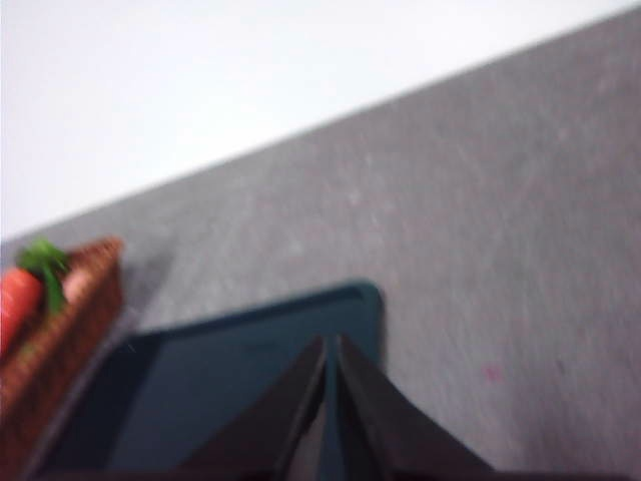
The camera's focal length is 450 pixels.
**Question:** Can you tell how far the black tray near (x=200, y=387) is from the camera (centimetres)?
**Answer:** Depth: 33.9 centimetres.

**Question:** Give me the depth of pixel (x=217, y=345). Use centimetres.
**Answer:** 37.1 centimetres from the camera.

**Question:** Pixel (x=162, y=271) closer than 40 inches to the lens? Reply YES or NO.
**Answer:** YES

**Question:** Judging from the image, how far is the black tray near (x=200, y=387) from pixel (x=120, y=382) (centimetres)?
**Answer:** About 9.2 centimetres.

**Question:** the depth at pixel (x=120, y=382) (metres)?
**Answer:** Pixel (x=120, y=382) sits about 0.383 metres away.

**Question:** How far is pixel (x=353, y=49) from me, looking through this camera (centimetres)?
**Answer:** Estimated at 66.7 centimetres.

